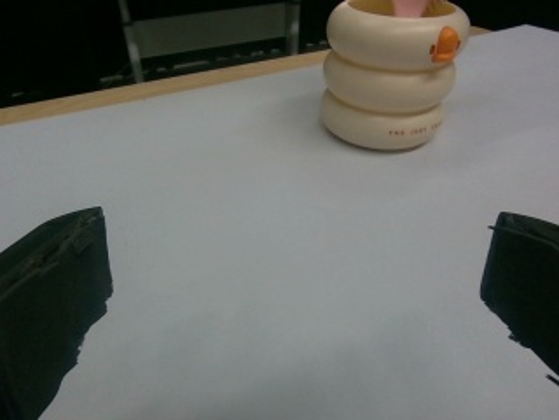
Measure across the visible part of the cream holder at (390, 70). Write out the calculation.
Actual size ≈ 9.4 cm
Edge pixels: (325, 65), (452, 79)
Size in pixels = sqrt((452 - 325)^2 + (79 - 65)^2) = 128 px
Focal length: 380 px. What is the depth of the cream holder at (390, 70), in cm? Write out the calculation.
Depth = focal length * actual size / size in pixels = 380 * 9.4 / 128 = 27.9 cm
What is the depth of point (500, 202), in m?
0.259
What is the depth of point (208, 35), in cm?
170.2
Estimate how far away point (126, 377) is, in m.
0.169
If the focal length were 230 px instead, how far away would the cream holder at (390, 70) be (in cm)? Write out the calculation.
Depth = focal length * actual size / size in pixels = 230 * 9.4 / 128 = 16.9 cm
